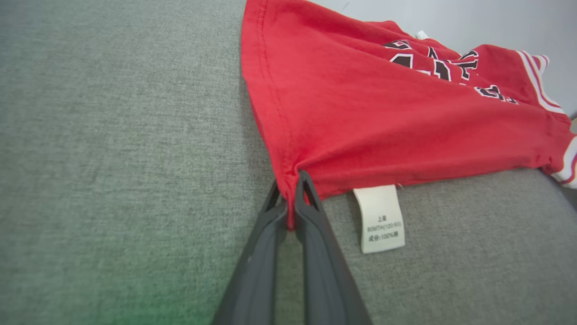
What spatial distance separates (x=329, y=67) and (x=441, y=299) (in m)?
0.164

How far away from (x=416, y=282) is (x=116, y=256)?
0.424 feet

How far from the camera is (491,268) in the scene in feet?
0.393

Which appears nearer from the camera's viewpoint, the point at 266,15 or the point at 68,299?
the point at 68,299

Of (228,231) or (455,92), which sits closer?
(228,231)

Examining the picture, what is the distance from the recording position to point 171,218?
0.294ft

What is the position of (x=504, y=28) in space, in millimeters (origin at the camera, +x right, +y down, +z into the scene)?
(606, -354, 570)

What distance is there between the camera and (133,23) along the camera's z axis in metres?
0.161

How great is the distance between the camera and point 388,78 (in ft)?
0.608

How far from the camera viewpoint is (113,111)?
0.109 metres

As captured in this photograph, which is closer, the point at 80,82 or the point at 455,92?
the point at 80,82

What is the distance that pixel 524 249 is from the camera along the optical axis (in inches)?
5.27

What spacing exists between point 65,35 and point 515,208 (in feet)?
1.088

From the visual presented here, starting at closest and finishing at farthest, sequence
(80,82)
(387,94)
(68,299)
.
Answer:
(68,299), (80,82), (387,94)

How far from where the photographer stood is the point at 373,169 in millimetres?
129

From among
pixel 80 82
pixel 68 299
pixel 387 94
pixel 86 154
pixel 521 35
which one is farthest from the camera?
pixel 521 35

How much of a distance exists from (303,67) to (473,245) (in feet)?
0.529

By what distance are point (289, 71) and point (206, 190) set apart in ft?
0.351

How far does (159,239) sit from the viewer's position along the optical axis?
85 millimetres

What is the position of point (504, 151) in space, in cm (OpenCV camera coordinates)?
(17.8, -0.4, 17.2)

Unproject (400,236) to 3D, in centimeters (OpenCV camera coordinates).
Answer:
(5.8, 4.1, 11.1)

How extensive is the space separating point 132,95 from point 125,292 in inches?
3.75

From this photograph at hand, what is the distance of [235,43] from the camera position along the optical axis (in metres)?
0.176
